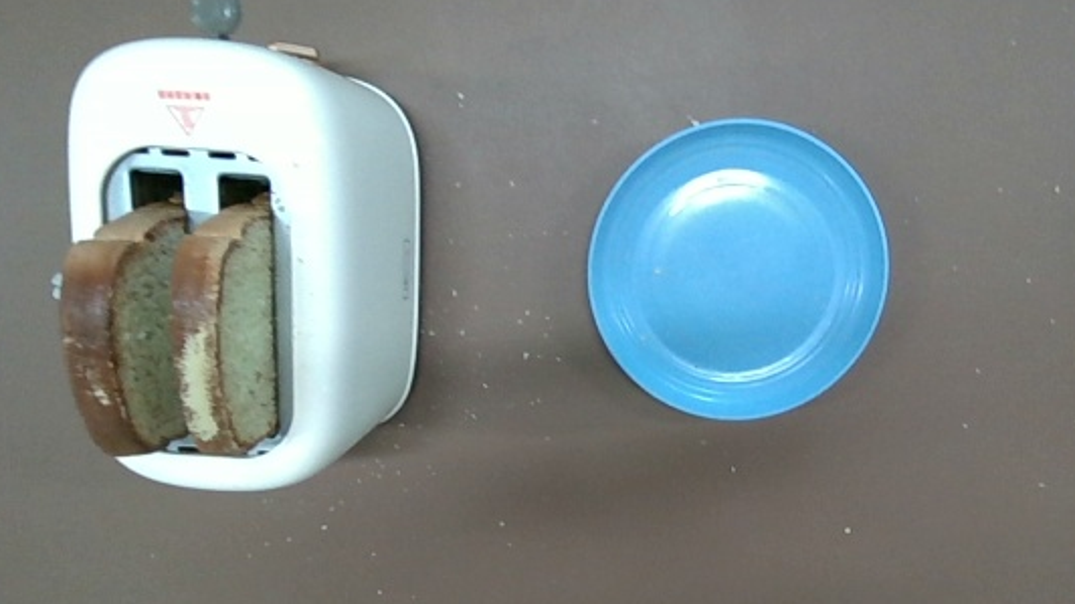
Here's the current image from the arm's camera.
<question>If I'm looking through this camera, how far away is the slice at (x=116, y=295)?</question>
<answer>31.8cm.</answer>
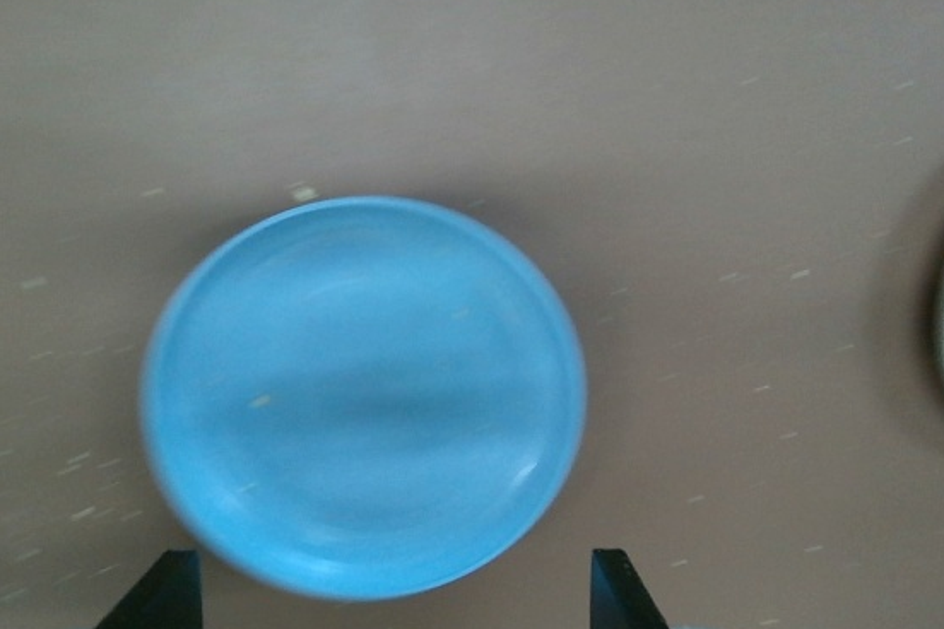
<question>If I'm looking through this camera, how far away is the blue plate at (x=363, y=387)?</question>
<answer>32.4cm.</answer>
